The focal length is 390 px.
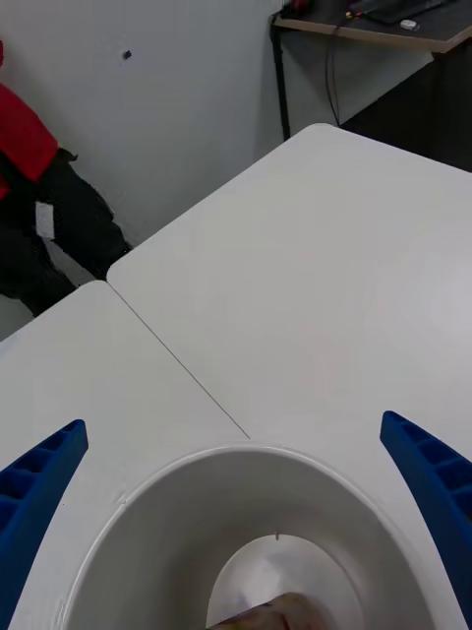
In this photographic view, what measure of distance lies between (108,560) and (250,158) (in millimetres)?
2007

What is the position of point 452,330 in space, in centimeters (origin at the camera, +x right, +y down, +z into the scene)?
(29.6, 1.7, 51.4)

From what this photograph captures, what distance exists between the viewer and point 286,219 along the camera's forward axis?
0.717 meters

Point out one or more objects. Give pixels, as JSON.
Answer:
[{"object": "bottle", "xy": [265, 618]}]

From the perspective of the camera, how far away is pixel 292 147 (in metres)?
0.857

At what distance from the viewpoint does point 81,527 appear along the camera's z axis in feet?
1.541

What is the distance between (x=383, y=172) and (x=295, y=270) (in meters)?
0.290

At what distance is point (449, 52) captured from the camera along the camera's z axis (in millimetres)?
1178

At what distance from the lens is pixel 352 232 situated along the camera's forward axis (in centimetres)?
65.9

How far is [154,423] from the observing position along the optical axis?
532 millimetres

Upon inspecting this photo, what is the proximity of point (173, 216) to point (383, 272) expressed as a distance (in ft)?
4.735

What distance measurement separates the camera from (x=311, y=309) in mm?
586

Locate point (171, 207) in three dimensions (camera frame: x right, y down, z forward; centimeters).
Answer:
(-28.7, -52.6, 183.7)

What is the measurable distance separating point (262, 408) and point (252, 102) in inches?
68.01

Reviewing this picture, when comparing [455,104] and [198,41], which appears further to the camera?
[455,104]

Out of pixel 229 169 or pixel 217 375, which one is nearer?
pixel 217 375

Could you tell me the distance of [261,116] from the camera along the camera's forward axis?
1.890 metres

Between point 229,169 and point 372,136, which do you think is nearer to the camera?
point 229,169
